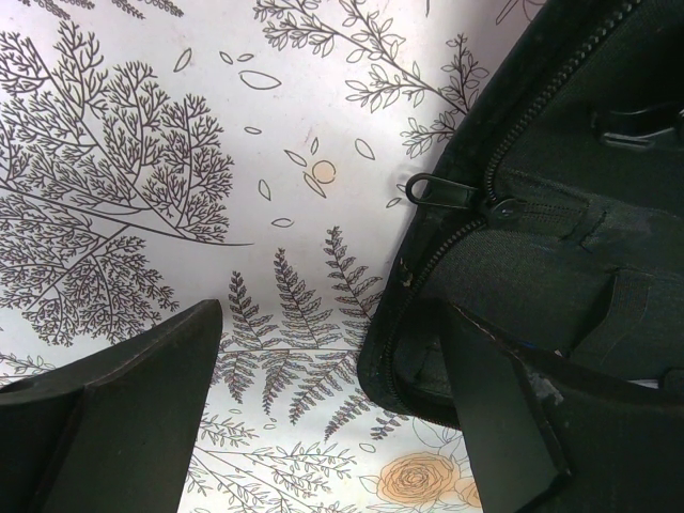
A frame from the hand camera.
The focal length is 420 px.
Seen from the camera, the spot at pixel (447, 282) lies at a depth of 148 mm.
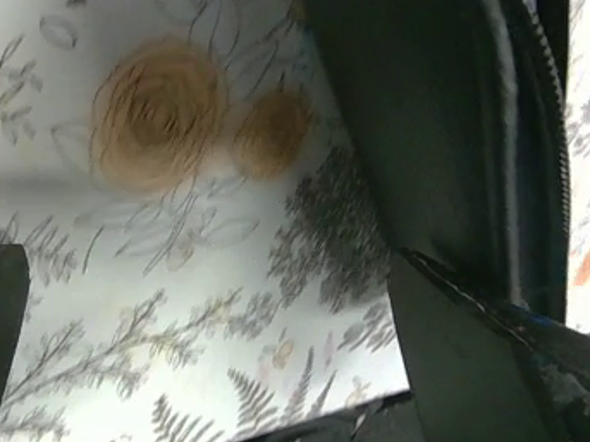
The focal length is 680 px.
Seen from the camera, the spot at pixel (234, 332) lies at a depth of 220 mm.
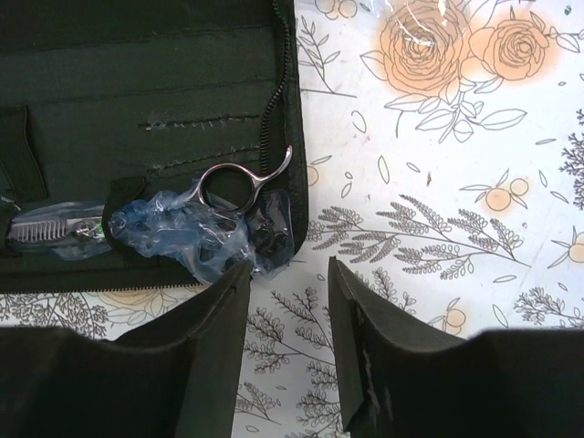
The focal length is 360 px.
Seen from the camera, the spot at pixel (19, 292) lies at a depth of 175 mm.
